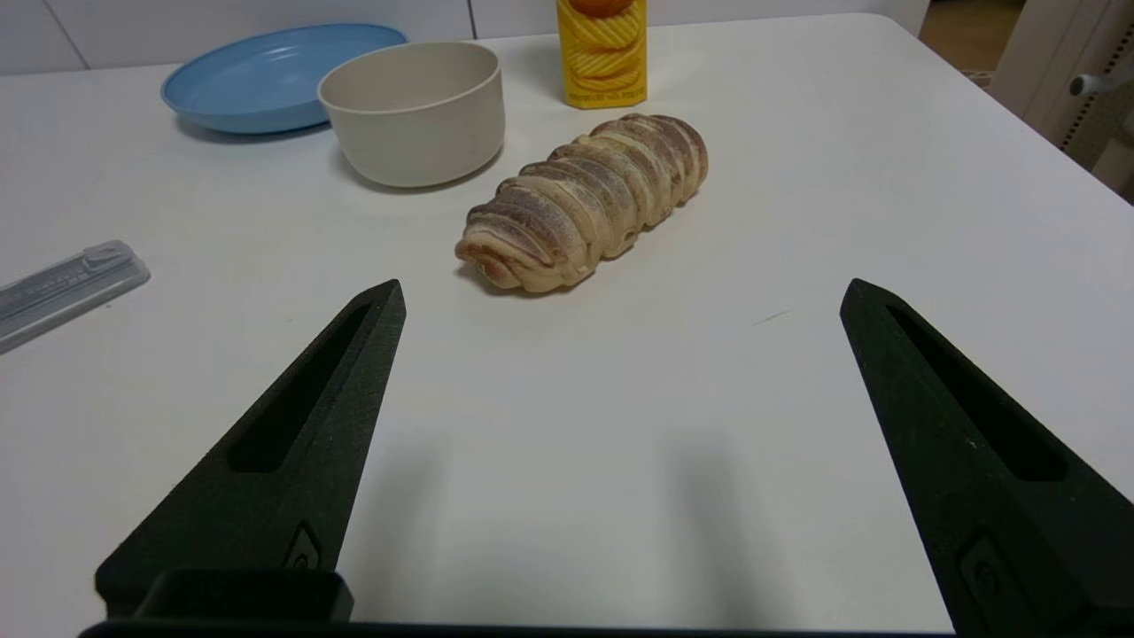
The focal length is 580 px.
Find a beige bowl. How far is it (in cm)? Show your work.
Pixel: (415, 112)
Edges: (333, 129), (503, 100)
Span in the image = √((503 - 333)² + (129 - 100)²) = 172 px
Physical span ≈ 10.2 cm
Distance from the camera = focal length · physical span / span in the image = 580 · 10.2 / 172 = 34.4 cm
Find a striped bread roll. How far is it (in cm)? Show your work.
Pixel: (584, 202)
Edges: (550, 154), (619, 256)
Span in the image = √((619 - 550)² + (256 - 154)²) = 123 px
Physical span ≈ 6.2 cm
Distance from the camera = focal length · physical span / span in the image = 580 · 6.2 / 123 = 29.2 cm
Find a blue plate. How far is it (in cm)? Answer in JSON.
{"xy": [274, 74], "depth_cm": 52.8}
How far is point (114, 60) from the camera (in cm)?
59.1
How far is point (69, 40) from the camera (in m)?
0.576
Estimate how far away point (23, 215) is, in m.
0.385
